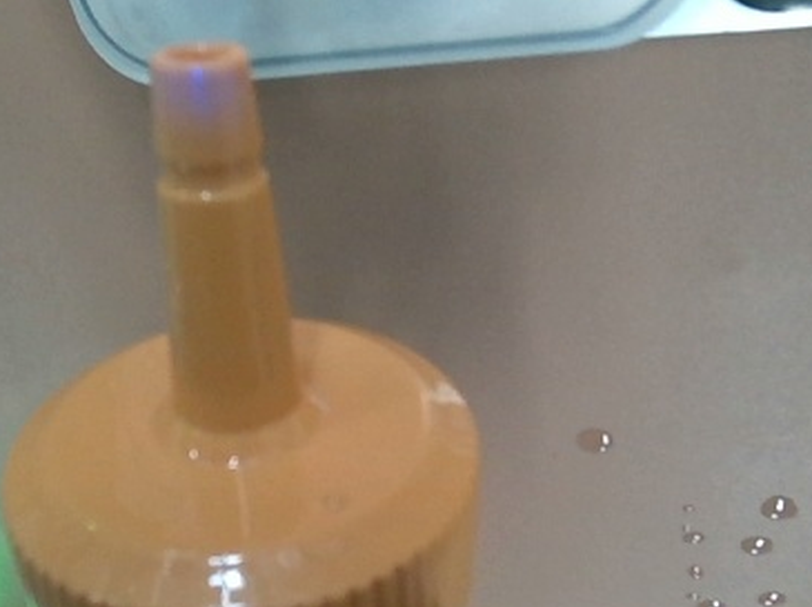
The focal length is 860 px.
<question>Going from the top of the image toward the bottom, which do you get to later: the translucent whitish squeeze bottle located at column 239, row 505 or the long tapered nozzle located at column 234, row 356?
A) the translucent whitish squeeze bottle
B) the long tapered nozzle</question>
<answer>A</answer>
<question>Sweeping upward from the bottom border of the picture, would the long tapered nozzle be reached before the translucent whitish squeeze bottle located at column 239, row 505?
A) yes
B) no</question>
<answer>B</answer>
